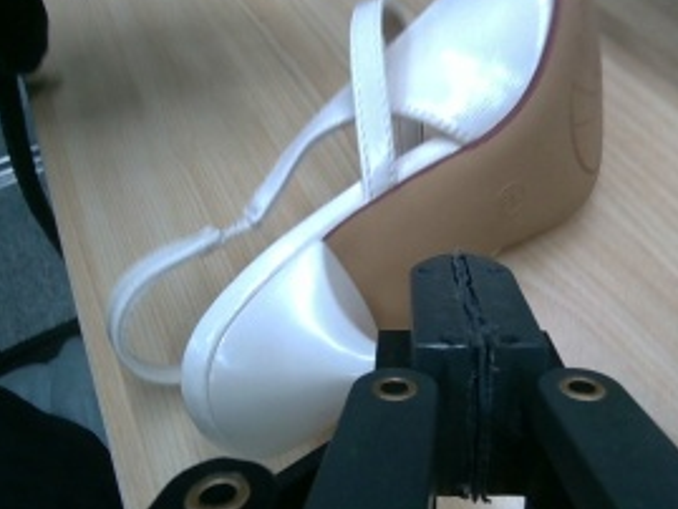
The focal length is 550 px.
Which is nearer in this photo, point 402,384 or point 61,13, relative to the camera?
point 402,384

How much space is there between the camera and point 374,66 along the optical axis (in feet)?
0.48

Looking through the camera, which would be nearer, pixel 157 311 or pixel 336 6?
pixel 157 311

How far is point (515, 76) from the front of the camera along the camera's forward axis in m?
0.14

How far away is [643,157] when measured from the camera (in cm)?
19.7

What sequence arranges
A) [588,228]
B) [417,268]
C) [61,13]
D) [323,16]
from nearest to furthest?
[417,268] < [588,228] < [323,16] < [61,13]

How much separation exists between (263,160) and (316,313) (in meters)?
0.12

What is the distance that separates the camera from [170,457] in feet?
0.53

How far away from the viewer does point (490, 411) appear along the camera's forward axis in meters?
0.07

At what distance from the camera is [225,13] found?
0.30 meters

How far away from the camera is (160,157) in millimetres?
238

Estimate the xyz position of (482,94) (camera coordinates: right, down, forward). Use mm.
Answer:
(39, -44, 146)

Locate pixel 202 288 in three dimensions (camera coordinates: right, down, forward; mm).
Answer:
(-46, 12, 196)

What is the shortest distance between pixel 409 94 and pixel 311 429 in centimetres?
9.1

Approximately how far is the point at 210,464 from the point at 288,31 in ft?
0.84

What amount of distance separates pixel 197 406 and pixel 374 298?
0.05 m

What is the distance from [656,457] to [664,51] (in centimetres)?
23.7

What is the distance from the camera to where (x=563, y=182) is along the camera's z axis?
0.17 metres

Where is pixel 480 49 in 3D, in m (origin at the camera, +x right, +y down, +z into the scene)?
(0.039, -0.057, 0.149)

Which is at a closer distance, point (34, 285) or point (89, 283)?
point (89, 283)

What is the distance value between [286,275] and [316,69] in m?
0.16

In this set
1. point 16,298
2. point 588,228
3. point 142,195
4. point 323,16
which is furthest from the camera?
point 16,298

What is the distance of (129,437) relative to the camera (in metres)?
0.17
